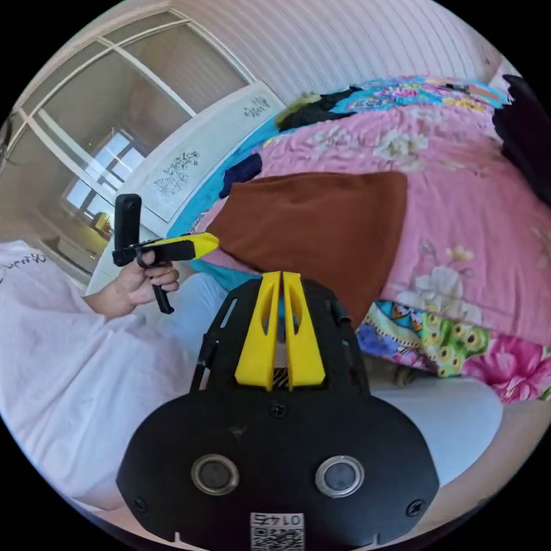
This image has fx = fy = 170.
Say the depth of point 220,265. A rough figure will do.
49 centimetres

Point 125,254 vs point 318,168: is the first one farther from the camera? Answer yes or no.
No

distance from camera to point 395,208? A rough figure will do.
23 centimetres

Can you tell how far point 252,128 is from the camera? A rough figure will do.
122 centimetres

